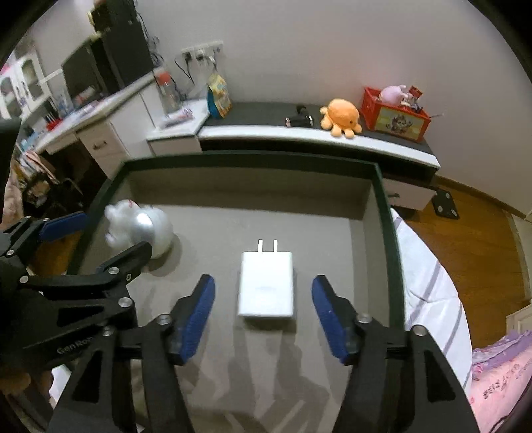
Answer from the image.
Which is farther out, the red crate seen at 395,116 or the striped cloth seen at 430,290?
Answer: The red crate.
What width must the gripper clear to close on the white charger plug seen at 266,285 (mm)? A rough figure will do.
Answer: 39 millimetres.
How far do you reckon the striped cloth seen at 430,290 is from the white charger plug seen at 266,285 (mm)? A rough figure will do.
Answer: 160 millimetres.
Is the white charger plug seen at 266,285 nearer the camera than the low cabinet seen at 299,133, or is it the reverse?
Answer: The white charger plug.
